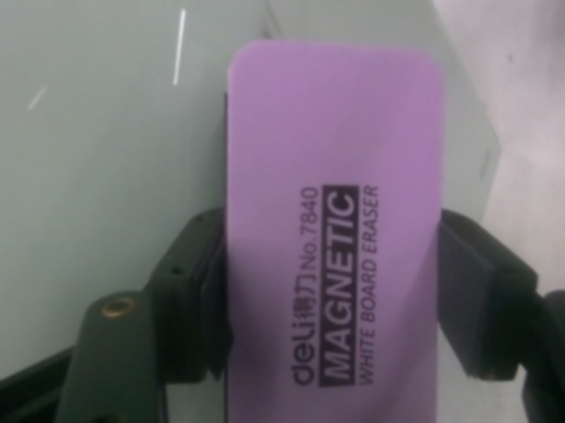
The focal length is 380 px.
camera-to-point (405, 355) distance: 81 mm
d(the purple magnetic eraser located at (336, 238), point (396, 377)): 33 mm
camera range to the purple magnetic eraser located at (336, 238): 80 mm
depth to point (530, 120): 240 mm
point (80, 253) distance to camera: 98 mm
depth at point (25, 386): 61 mm
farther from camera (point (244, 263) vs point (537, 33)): Point (537, 33)
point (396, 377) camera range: 81 mm
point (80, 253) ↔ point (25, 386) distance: 42 mm
